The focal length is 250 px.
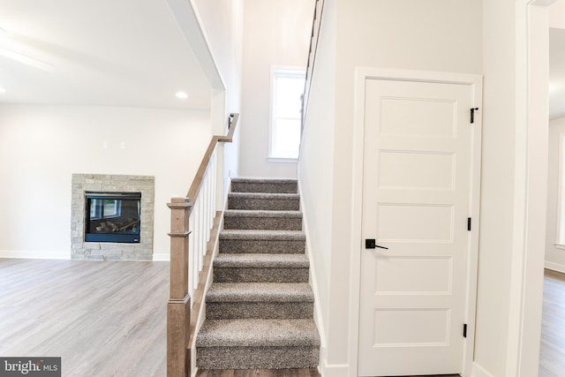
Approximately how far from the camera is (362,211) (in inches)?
67.6

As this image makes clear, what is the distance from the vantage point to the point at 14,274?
3.71 metres

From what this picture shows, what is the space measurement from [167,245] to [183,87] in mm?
2714

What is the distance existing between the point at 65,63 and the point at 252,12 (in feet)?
9.76

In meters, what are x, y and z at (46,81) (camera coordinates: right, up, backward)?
(-3.38, 1.53, -3.56)

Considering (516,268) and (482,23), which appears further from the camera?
(482,23)

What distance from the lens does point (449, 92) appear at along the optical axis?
177cm

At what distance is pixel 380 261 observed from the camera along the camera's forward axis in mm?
1736

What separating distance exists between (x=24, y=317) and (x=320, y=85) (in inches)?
144

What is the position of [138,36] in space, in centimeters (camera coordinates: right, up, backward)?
(-142, 149, -244)

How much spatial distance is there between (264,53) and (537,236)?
14.5 ft

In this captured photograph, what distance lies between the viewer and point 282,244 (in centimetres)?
254

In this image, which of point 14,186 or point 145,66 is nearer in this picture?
point 145,66

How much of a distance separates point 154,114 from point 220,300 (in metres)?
3.93

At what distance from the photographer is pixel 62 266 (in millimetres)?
4141

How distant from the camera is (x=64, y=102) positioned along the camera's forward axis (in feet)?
14.6

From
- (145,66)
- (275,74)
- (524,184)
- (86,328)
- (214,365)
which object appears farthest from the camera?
(275,74)

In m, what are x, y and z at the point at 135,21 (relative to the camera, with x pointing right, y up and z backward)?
(-1.31, 1.49, -2.21)

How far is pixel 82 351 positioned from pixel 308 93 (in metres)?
3.10

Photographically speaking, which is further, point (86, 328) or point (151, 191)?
point (151, 191)

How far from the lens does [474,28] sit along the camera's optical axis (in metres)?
1.77

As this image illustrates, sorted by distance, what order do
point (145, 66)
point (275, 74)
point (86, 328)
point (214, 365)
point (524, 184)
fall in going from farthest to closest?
point (275, 74)
point (145, 66)
point (86, 328)
point (214, 365)
point (524, 184)

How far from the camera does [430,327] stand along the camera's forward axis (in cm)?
176
